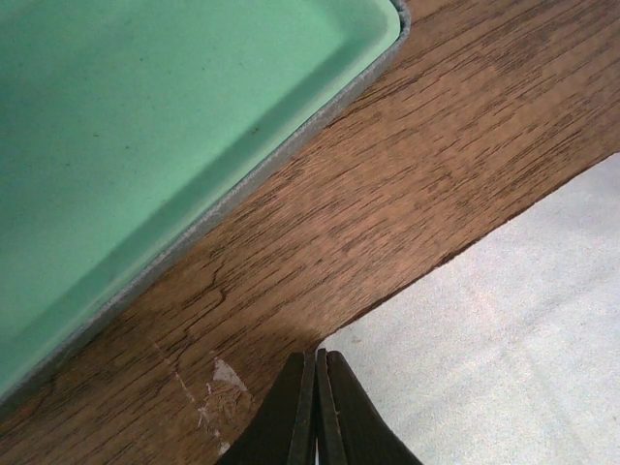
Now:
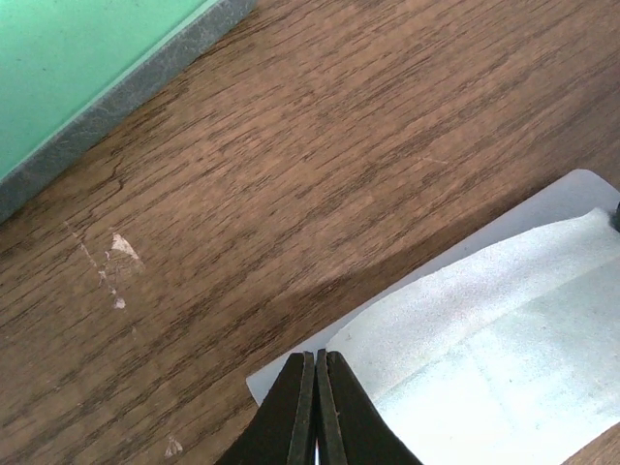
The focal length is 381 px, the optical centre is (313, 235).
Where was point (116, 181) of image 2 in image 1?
[217, 291]
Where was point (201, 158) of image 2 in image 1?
[320, 260]
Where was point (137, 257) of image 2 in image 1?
[244, 388]
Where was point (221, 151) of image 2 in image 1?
[344, 251]
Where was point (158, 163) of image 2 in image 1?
[268, 266]
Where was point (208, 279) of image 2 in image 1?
hidden
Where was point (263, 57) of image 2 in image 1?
[392, 130]
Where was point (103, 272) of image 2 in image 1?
[203, 409]
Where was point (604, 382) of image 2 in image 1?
out of view
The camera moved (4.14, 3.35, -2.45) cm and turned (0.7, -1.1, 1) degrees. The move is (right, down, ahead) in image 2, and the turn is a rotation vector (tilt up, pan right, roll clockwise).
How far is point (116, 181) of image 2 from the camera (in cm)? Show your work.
Match in image 1: (217, 291)
Lens distortion: small
With the camera's turn undone = (217, 291) rotated by (-0.7, 1.1, -1) degrees = (226, 297)
Disparity in y = 297 - 181 = 116 px
Pixels from centre = 297 - 235 = 62 px
Depth = (focal length × move down - pixels from centre × move ahead) / disparity = (381 × 3.35 - 62 × (-2.45)) / 116 = (1276.35 - (-151.9)) / 116 = 1428.25 / 116 = 12.3 cm
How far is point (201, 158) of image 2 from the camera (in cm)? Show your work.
Match in image 1: (320, 260)
Lens distortion: small
With the camera's turn undone = (320, 260) rotated by (-0.7, 1.1, -1) degrees = (328, 265)
Disparity in x = 328 - 201 = 127 px
Pixels from centre = 328 - 313 = 15 px
Depth = (focal length × move right - pixels from centre × move ahead) / disparity = (381 × 4.14 - 15 × (-2.45)) / 127 = (1577.34 - (-36.75)) / 127 = 1614.09 / 127 = 12.7 cm
